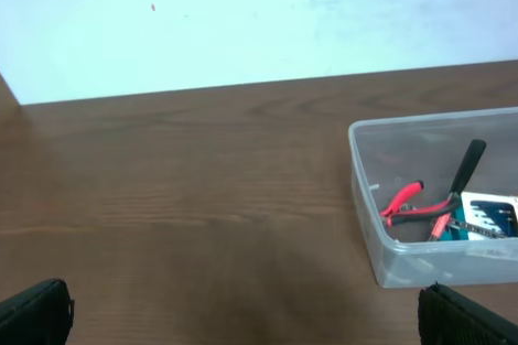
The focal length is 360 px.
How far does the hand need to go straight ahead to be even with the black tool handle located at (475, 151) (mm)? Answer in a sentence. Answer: The fingertips would draw level with the black tool handle located at (475, 151) after a forward move of 324 millimeters.
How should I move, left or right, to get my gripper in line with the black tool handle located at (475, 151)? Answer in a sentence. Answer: To center on the black tool handle located at (475, 151), the arm must translate right.
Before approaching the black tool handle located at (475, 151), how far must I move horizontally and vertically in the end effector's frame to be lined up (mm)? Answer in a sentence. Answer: In the tool frame, pointing the fingers straight at the black tool handle located at (475, 151) calls for a shift of 274 millimeters right and 90 millimeters down.
